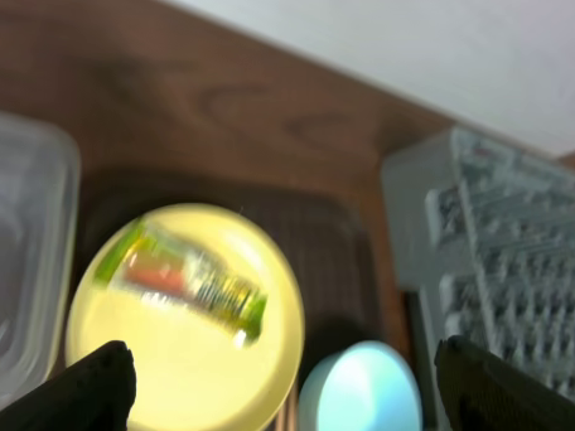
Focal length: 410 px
Input: Between pixel (203,319) and pixel (266,88), which is nearer the lens? Reply in plain English.
Output: Pixel (203,319) is closest.
Input: In the actual world, pixel (203,319) is how far from pixel (160,59)? Reply in plain English.
Output: About 238 mm, straight-line.
Input: Pick the nearer of pixel (328,100) and pixel (148,385). Reply in plain English.
Output: The nearer one is pixel (148,385).
Input: Give the depth of pixel (160,59) relative to the camera. Reply in plain English.
Output: Pixel (160,59) sits about 375 mm away.
